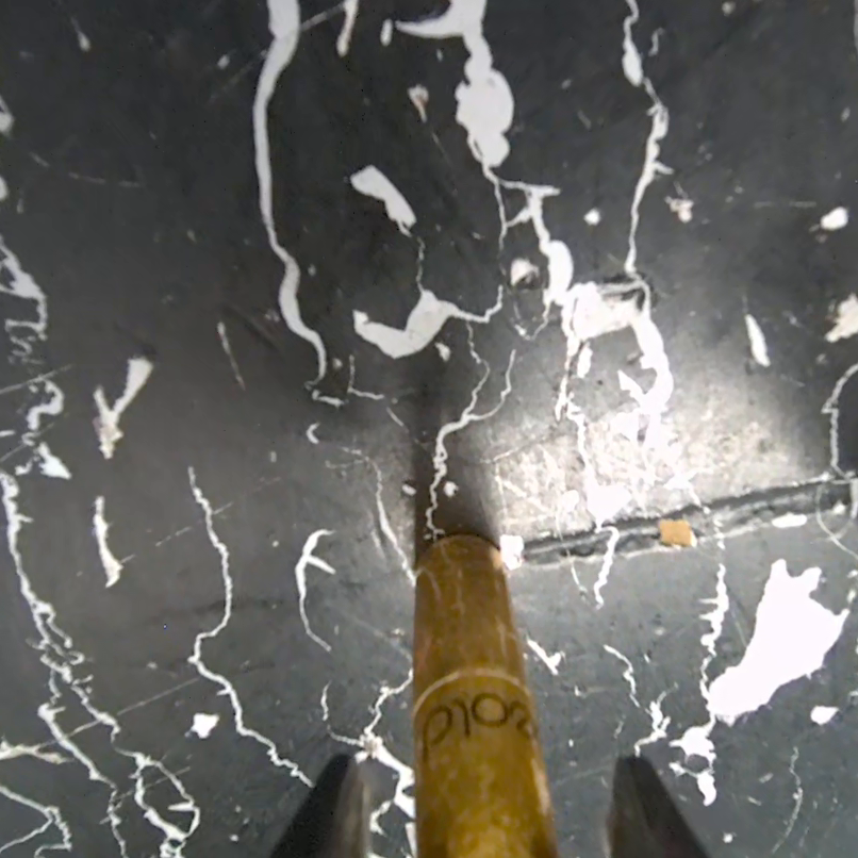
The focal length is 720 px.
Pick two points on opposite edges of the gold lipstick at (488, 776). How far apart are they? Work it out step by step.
Actual size ≈ 1.8 cm
Opposite edges: (414, 784), (545, 771)
Size in pixels = √((545 - 414)² + (784 - 771)²) = 132 px
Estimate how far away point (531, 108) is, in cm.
10.8
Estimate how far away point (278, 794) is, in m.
0.16
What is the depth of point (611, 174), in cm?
11.3
